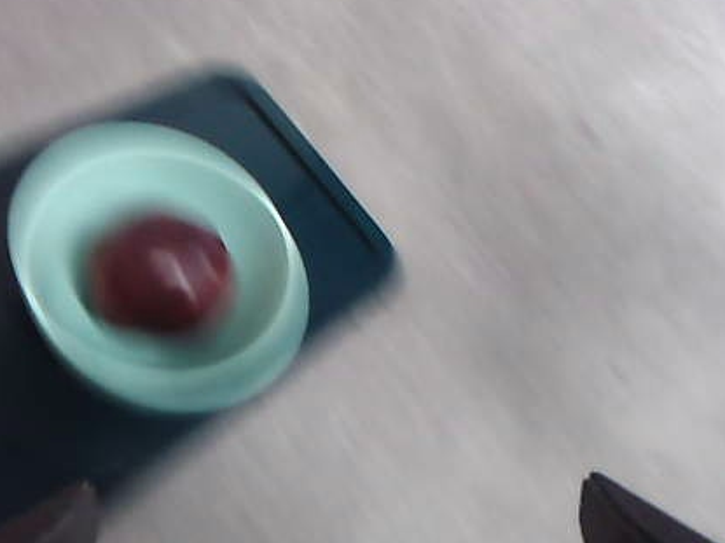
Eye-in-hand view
What depth does the camera see the surface at (116, 285) at? No need to be exact. Use a full sentence.
Answer:
The camera depth at the surface at (116, 285) is 14 inches.
What depth does the camera see the surface at (624, 152) at? No need to be exact. Use a full sentence.
Answer:
The camera depth at the surface at (624, 152) is 24 inches.
What depth does the camera see the surface at (561, 442) at? No need to be exact. Use a full sentence.
Answer:
The camera depth at the surface at (561, 442) is 18 inches.
What depth does the camera see the surface at (470, 4) at? No need to be exact. Use a full sentence.
Answer:
The camera depth at the surface at (470, 4) is 24 inches.
What depth does the camera see the surface at (245, 67) at? No need to be exact. Use a full sentence.
Answer:
The camera depth at the surface at (245, 67) is 19 inches.
